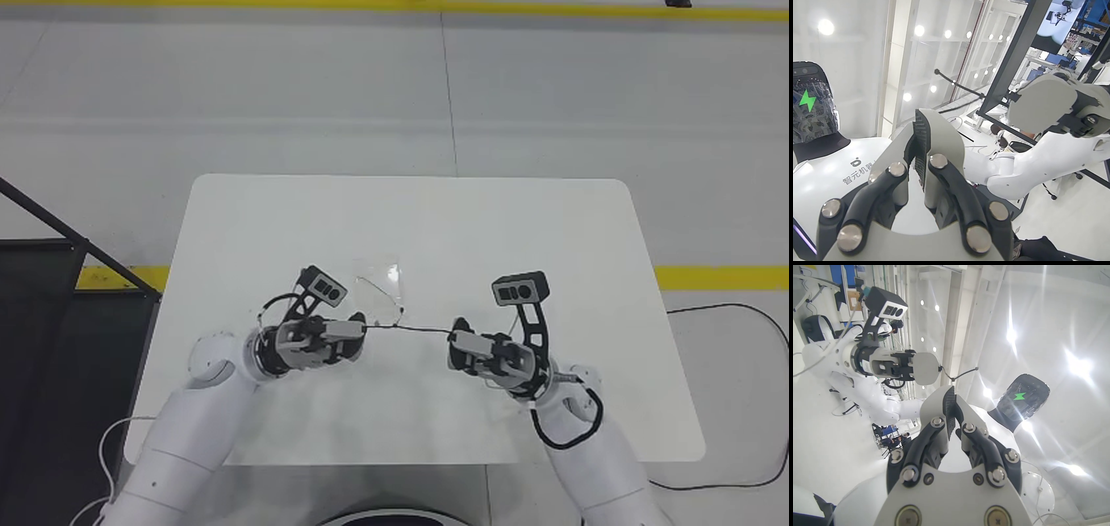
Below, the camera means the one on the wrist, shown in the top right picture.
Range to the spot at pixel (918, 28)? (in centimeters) roughly 302.0 cm
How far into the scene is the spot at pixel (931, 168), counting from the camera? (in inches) roughly 3.1 in
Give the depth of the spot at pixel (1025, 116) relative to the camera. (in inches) roughly 7.0 in
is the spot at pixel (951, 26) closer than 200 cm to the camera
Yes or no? no
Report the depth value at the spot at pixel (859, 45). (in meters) roughly 2.636 m
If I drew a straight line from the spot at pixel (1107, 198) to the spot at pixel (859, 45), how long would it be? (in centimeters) roughly 347.8 cm
